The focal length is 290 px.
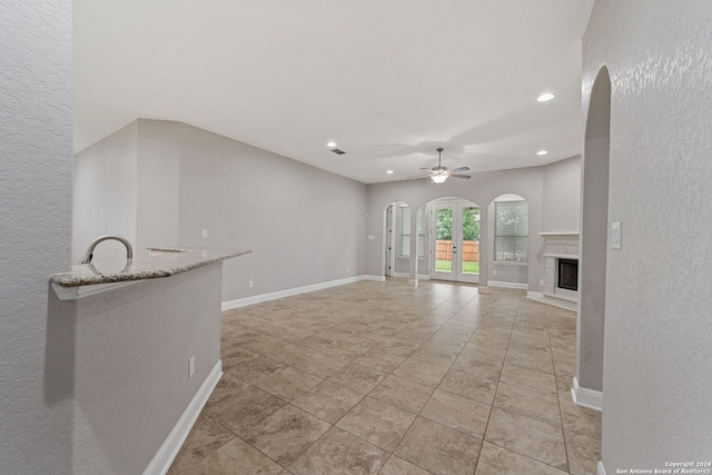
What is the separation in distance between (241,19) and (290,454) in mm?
2986

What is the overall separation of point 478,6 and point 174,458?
3.42 m

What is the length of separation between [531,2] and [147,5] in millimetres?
2699

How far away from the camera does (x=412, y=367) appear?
2.76m

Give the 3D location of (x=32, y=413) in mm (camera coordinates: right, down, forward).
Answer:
(-917, 499, 816)

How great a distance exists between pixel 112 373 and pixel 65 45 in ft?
3.75

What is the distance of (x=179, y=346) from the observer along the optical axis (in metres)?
1.71

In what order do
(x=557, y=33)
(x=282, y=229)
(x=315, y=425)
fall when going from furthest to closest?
(x=282, y=229), (x=557, y=33), (x=315, y=425)

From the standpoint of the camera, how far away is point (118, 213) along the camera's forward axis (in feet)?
14.6

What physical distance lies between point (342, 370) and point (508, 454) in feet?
4.71

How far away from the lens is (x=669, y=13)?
93 cm

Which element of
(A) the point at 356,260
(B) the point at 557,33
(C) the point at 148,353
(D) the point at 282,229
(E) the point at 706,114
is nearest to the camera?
(E) the point at 706,114

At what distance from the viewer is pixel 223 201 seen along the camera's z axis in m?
4.70

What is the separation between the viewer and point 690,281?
2.65 ft

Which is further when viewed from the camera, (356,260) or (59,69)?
(356,260)

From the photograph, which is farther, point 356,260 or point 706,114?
point 356,260

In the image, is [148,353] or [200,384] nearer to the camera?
[148,353]

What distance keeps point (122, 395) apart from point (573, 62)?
13.1ft

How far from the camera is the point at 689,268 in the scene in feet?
2.66

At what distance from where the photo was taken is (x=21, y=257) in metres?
0.80

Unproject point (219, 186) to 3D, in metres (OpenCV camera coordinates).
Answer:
(-2.20, -0.83, 4.65)

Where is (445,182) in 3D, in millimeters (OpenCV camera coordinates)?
(2291, -1395, 7355)

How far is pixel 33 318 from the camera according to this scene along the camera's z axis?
0.82 metres
